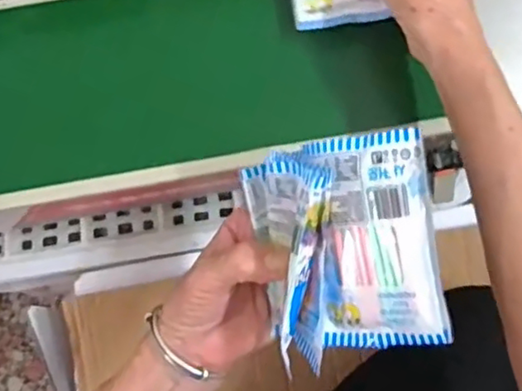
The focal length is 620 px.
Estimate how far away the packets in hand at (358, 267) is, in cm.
31.2
